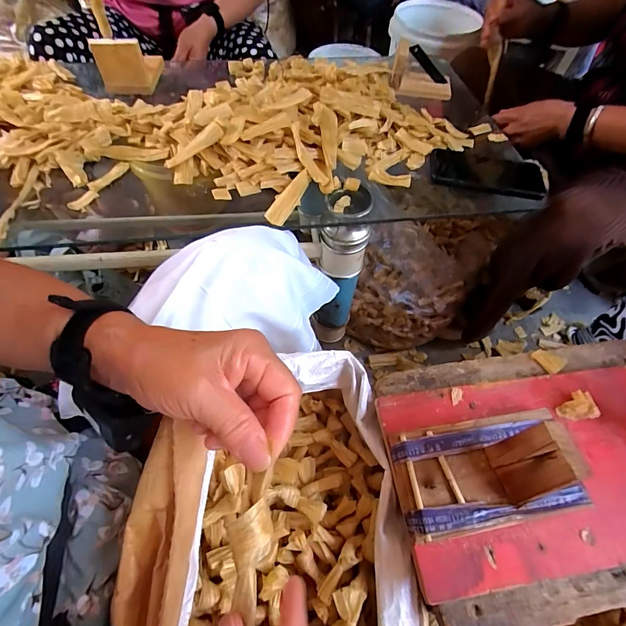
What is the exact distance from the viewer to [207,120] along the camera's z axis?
1.700 ft

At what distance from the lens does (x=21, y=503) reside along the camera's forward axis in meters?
0.24

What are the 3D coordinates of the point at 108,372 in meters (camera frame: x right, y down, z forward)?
(-0.129, 0.037, 0.224)

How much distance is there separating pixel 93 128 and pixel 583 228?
29.08 inches

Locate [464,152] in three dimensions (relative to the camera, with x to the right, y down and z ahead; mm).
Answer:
(236, -250, 554)

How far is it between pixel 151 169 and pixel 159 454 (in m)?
0.78

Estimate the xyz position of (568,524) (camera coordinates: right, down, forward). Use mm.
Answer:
(222, 184, 309)

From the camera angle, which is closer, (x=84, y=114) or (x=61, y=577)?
(x=61, y=577)

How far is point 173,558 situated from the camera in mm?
246

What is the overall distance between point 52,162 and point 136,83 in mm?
222

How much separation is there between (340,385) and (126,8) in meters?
0.96

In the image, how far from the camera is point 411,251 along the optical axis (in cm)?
75.6

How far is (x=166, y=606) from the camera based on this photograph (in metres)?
0.24

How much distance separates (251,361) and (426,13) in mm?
1435

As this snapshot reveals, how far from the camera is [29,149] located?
488mm

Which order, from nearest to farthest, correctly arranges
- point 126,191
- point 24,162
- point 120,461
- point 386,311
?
point 120,461, point 24,162, point 386,311, point 126,191

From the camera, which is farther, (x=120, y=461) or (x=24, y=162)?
(x=24, y=162)

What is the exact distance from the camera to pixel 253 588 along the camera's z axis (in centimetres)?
18.4

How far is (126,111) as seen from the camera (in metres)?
0.56

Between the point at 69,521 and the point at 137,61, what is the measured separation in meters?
0.65

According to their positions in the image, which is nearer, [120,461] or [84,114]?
[120,461]

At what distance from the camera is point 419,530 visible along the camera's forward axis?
0.943 ft

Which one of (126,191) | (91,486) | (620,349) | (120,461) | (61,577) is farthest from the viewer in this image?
(126,191)
